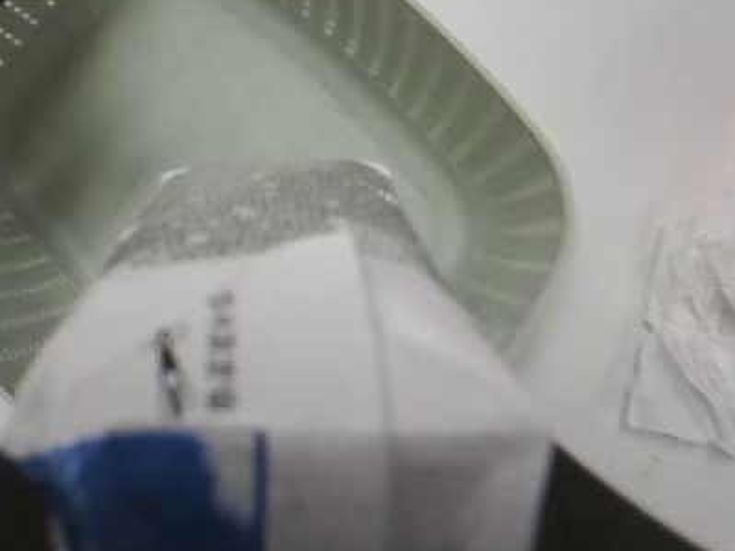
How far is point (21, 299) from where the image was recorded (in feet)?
0.964

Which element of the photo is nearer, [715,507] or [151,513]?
[151,513]

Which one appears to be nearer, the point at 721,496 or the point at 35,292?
the point at 35,292

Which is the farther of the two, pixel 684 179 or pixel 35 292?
pixel 684 179

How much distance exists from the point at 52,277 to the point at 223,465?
0.284m

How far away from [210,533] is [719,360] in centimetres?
31.8

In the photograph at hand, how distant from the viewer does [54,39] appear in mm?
349

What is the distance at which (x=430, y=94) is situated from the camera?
0.341m

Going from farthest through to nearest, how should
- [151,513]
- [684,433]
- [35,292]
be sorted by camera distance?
[684,433] > [35,292] > [151,513]

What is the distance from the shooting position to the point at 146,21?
0.372 m

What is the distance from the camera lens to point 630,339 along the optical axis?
14.58 inches

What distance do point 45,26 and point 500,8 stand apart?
18.5 cm

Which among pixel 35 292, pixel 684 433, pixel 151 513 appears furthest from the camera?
pixel 684 433

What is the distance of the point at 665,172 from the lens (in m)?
0.372

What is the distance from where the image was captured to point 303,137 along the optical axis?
0.374 meters

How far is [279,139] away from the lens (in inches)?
14.74

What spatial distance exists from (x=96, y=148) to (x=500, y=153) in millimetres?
163

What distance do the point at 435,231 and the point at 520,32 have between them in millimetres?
89

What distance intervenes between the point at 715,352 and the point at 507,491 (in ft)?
0.955

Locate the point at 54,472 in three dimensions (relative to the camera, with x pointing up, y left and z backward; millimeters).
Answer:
(-18, 29, -82)

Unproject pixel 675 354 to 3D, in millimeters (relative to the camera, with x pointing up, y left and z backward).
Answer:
(-28, -112, -347)

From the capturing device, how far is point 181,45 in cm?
37.6

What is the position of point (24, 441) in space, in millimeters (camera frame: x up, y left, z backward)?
(-15, 32, -83)
